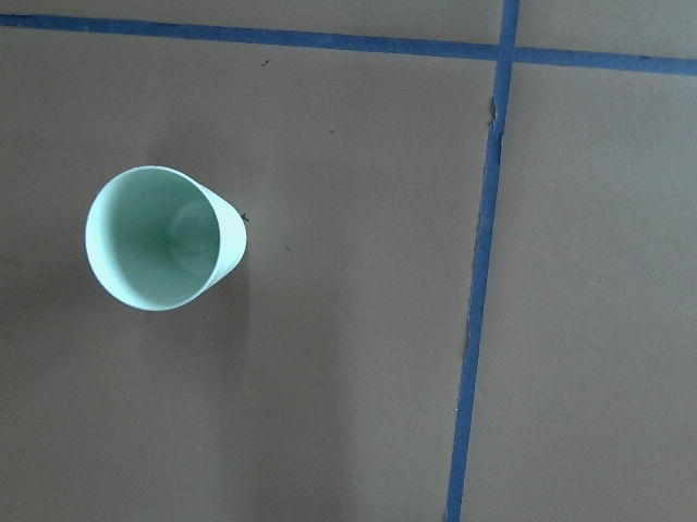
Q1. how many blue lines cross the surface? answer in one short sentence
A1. there are two blue lines.

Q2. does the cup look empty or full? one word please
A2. empty

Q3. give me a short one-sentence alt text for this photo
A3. a pale green cup sits on a plain greyish surface marked with blue lines.

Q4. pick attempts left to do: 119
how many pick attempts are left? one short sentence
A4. there are 119 pick attempts left.

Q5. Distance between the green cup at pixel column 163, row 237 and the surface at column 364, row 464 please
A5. 8.3 in.

